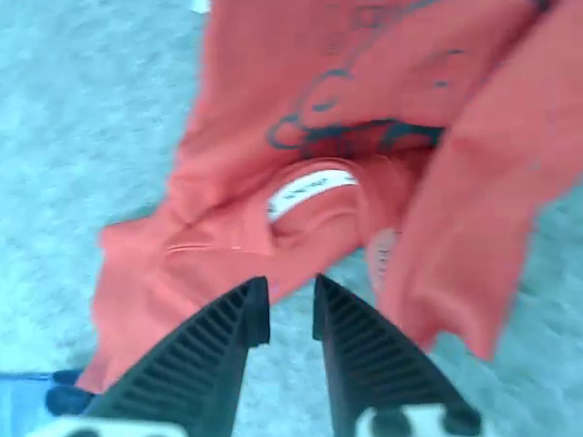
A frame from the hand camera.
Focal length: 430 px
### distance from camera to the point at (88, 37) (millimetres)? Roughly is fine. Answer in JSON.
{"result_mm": 238}

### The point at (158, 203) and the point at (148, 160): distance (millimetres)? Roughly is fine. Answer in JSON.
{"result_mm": 24}

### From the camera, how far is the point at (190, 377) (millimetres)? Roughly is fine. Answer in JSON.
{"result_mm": 91}

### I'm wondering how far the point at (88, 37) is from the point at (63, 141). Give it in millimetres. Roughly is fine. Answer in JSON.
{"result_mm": 59}

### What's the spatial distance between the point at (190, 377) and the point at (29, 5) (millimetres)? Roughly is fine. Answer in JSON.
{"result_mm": 246}

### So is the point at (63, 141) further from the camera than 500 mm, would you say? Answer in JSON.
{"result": false}

